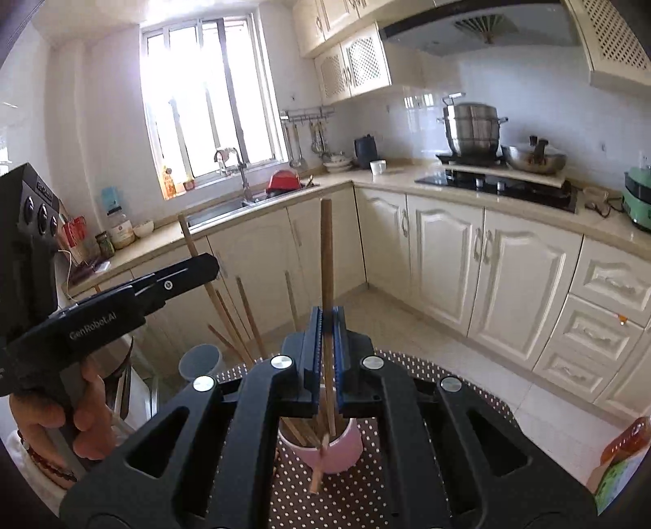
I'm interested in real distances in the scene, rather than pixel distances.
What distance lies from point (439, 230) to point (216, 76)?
6.268ft

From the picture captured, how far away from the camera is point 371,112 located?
1.886m

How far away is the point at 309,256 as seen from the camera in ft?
5.059

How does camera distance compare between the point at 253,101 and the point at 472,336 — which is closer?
the point at 472,336

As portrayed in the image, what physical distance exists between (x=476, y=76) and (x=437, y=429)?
1.742 meters

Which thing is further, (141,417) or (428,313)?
(428,313)

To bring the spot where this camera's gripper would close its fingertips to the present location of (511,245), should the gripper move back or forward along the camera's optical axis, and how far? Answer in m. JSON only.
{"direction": "forward", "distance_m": 0.647}

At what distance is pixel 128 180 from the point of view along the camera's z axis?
4.086 feet

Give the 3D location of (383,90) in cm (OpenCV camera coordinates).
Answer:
(39.6, -112.2, 144.9)

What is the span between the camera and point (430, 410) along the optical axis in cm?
6.3

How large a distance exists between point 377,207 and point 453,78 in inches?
40.75

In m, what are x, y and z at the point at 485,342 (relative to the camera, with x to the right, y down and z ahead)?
(0.788, 0.444, 1.016)

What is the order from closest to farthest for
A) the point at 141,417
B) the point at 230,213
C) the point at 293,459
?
the point at 293,459, the point at 141,417, the point at 230,213

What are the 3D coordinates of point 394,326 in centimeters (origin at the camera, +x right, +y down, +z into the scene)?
(42.1, 45.3, 148.0)

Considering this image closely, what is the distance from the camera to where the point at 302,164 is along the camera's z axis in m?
1.939

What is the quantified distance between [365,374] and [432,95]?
1851mm

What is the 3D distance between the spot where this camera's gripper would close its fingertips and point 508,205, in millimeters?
910

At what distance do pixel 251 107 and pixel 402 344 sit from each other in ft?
6.525

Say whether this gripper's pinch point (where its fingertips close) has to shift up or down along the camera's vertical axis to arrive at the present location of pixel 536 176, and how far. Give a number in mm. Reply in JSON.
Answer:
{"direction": "up", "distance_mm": 337}

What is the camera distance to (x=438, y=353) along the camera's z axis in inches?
45.91

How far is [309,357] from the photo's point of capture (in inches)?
3.37

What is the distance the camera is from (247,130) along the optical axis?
1734 mm

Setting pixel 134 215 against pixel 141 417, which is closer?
pixel 141 417

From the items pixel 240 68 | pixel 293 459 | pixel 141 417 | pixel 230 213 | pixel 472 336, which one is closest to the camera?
pixel 293 459

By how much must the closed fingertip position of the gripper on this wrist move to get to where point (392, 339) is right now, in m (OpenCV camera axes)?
(0.389, 0.467, 1.259)

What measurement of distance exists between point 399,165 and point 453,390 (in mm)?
1993

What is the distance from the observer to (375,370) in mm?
76
